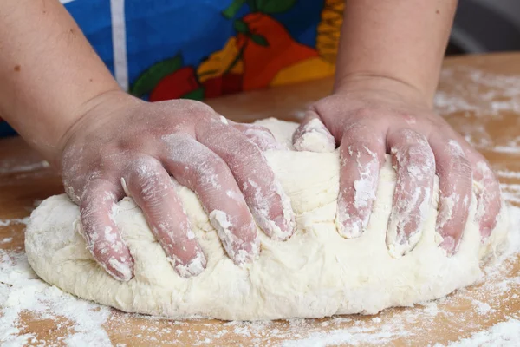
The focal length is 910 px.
From the camera, how far is the kneaded dough? Roughly is fine. about 66 centimetres
What's the z-distance of the surface at (x=319, y=270) from the camera? Roughly is fine. about 66 centimetres
So how far is the kneaded dough at (x=278, y=265) from the surface at (x=380, y=30)? Roughly is fine. about 27 centimetres
Check which of the surface at (x=452, y=284) and the surface at (x=380, y=30) is farther from the camera. the surface at (x=380, y=30)
